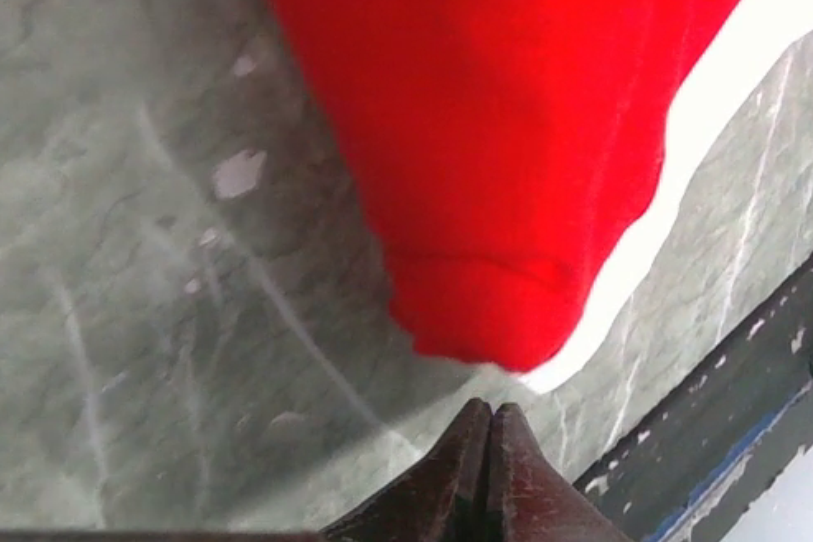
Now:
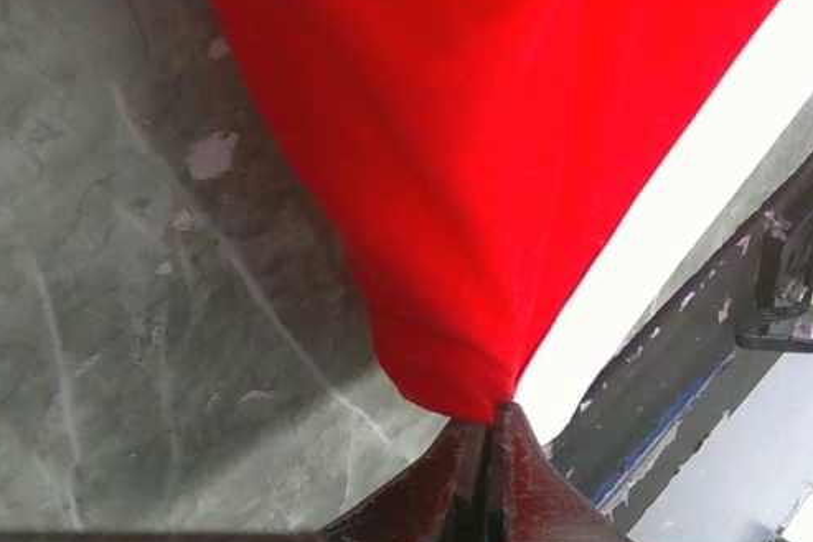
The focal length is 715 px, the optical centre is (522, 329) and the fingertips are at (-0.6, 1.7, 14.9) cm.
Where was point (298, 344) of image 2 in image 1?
[331, 366]
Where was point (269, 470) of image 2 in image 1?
[303, 494]
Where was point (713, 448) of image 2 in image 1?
[787, 486]
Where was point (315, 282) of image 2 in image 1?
[349, 302]
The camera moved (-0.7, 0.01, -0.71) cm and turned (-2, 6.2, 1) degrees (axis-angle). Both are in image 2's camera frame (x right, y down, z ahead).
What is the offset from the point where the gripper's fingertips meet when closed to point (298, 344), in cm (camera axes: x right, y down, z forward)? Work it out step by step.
Same point in image 1: (331, 366)
Lens distortion: small
Without the rotation = (331, 366) rotated by (2, -6.2, -1) degrees = (246, 346)
Disparity in x = 246 − 298 = -52 px
Pixels from centre = 246 − 522 = -276 px
Depth = (focal length × move right − pixels from centre × move ahead) ÷ disparity = (715 × (-0.7) − (-276) × (-0.71)) ÷ (-52) = (-500.5 − 195.96) ÷ (-52) = -696.46 ÷ (-52) = 13.4 cm
Right of the camera = (x − centre x) × depth ÷ focal length = (298 − 522) × 13.4 ÷ 715 = -4.2 cm
Down from the camera = (y − centre y) × depth ÷ focal length = (344 − 329) × 13.4 ÷ 715 = 0.3 cm
From the fingertips = (right, down, depth) − fingertips = (-4.2, 0.3, 13.4) − (-0.6, 1.7, 14.9) = (-3.6, -1.4, -1.5) cm
Between the fingers? no
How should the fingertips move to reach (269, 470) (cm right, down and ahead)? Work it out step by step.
Same point in image 1: (303, 494)
Lens distortion: small
Without the rotation = (303, 494) rotated by (2, -6.2, -1) degrees = (220, 479)
Disparity in x = 220 − 269 = -49 px
Pixels from centre = 220 − 522 = -302 px
Depth = (focal length × move right − pixels from centre × move ahead) ÷ disparity = (715 × (-0.7) − (-302) × (-0.71)) ÷ (-49) = (-500.5 − 214.42) ÷ (-49) = -714.92 ÷ (-49) = 14.6 cm
Right of the camera = (x − centre x) × depth ÷ focal length = (269 − 522) × 14.6 ÷ 715 = -5.2 cm
Down from the camera = (y − centre y) × depth ÷ focal length = (470 − 329) × 14.6 ÷ 715 = 2.9 cm
From the fingertips = (right, down, depth) − fingertips = (-5.2, 2.9, 14.6) − (-0.6, 1.7, 14.9) = (-4.6, 1.2, -0.3) cm
Between the fingers? maybe
